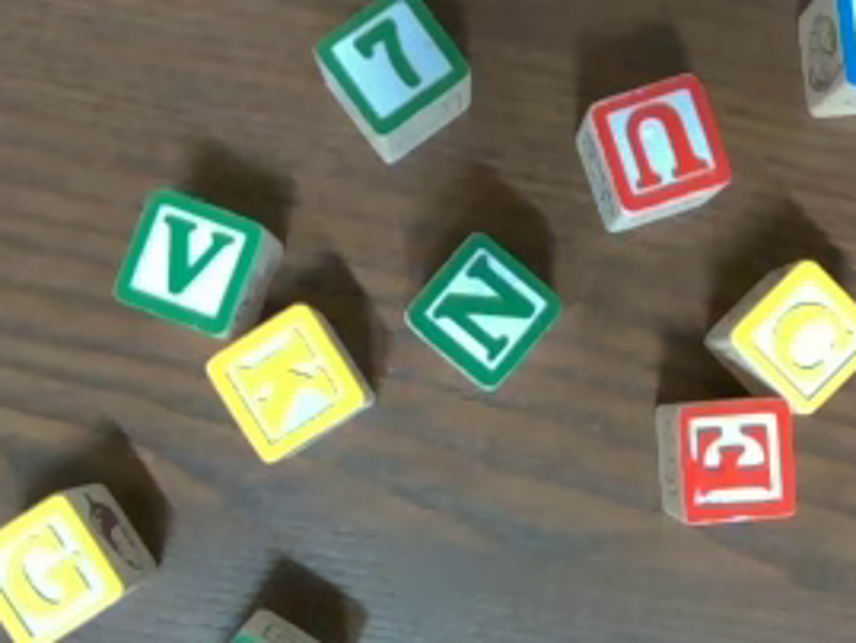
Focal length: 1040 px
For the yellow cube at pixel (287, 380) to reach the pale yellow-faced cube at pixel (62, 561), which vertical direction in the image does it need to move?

down

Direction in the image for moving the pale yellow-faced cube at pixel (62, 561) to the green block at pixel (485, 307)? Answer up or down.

up

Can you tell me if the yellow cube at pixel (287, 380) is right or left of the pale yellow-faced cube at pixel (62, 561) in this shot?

right

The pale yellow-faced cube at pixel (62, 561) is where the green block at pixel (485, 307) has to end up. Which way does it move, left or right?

left

